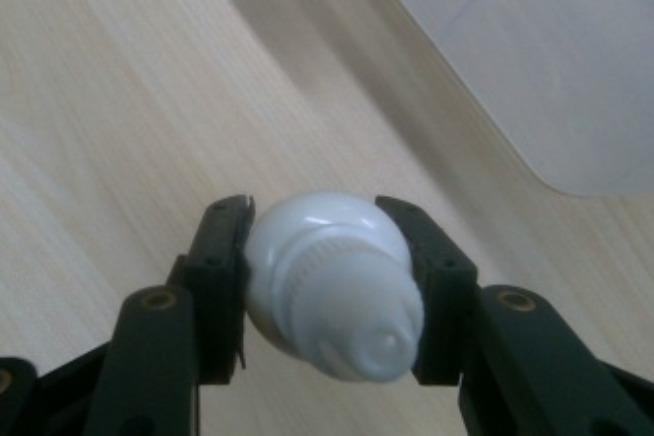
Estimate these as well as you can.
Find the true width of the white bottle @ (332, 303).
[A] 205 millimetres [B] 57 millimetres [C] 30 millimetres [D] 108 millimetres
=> C
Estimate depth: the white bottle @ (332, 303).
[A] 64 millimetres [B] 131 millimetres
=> A
